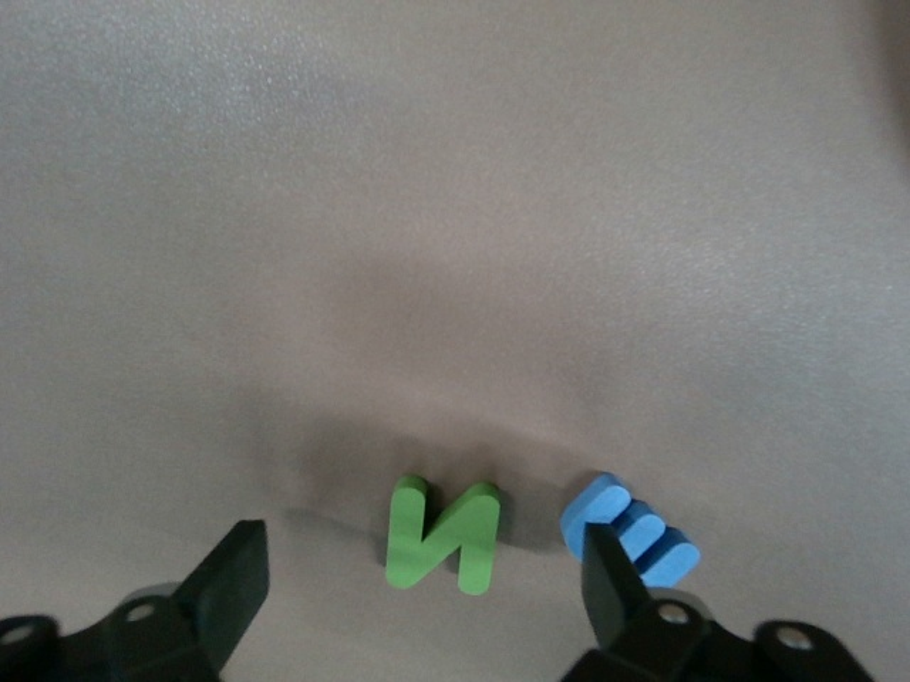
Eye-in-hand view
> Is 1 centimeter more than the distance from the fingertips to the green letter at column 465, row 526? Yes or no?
No
